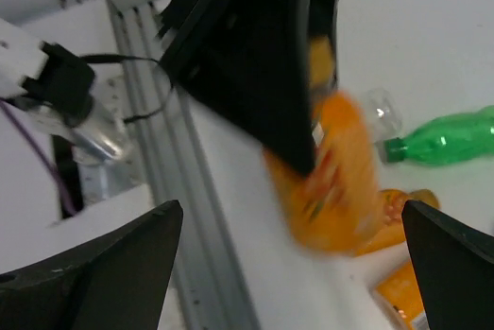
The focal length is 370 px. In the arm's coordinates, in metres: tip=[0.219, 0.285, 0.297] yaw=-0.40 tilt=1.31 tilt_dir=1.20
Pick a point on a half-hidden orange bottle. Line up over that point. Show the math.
Half-hidden orange bottle: at (332, 206)
Going straight down, the gripper lands at: (308, 251)
Offset right in the picture ≈ 0.016 m
Offset up in the picture ≈ 0.020 m
Picture right, in the arm's axes = (cos(yaw), sin(yaw)) = (cos(-0.40), sin(-0.40)) = (0.921, -0.389)
Picture up, in the arm's axes = (-sin(yaw), cos(yaw)) = (0.389, 0.921)
Move = offset right × picture right + offset up × picture up = 0.016 × (0.921, -0.389) + 0.020 × (0.389, 0.921) = (0.023, 0.012) m
Goal = tip + move = (0.219, 0.285) + (0.023, 0.012) = (0.242, 0.297) m
Distance to move = √(0.023² + 0.012²) = 0.026 m
Lined up to begin with (within 0.02 m)? 0.026 ≥ 0.02, so no
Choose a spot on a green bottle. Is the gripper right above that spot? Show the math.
Green bottle: at (455, 138)
Going straight down, the gripper lands at: (308, 251)
Offset right in the picture ≈ 0.162 m
Offset up in the picture ≈ 0.164 m
Picture right, in the arm's axes = (cos(yaw), sin(yaw)) = (cos(-0.40), sin(-0.40)) = (0.921, -0.389)
Picture up, in the arm's axes = (-sin(yaw), cos(yaw)) = (0.389, 0.921)
Move = offset right × picture right + offset up × picture up = 0.162 × (0.921, -0.389) + 0.164 × (0.389, 0.921) = (0.213, 0.088) m
Goal = tip + move = (0.219, 0.285) + (0.213, 0.088) = (0.432, 0.373) m
Distance to move = √(0.213² + 0.088²) = 0.230 m
Lined up (within 0.02 m)? 0.230 ≥ 0.02, so no
